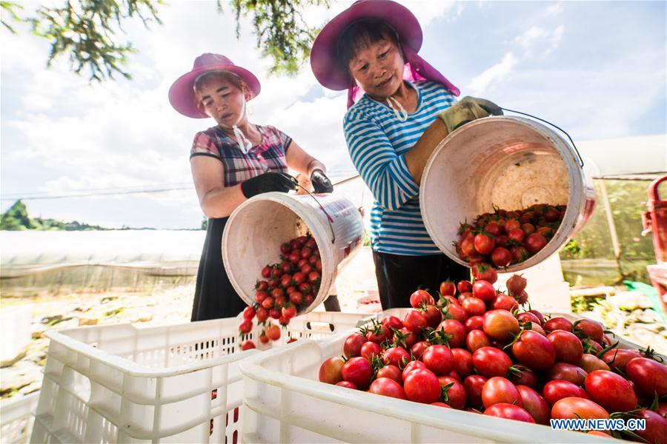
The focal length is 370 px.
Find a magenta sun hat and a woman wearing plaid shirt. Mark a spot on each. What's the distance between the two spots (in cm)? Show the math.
Magenta sun hat: at (198, 69), depth ≈ 130.2 cm
Woman wearing plaid shirt: at (231, 166), depth ≈ 128.0 cm
Gap in the image plane ≈ 36.9 cm
Depth gap = 130.2 - 128.0 = 2.2 cm
Straight-line distance = √(gap in the image plane² + depth gap²) = √(36.9² + 2.2²) = 37.0 cm
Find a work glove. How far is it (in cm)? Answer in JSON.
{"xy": [468, 112], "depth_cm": 76.5}
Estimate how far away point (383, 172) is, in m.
0.881
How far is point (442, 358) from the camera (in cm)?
58.3
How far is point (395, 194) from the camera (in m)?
0.878
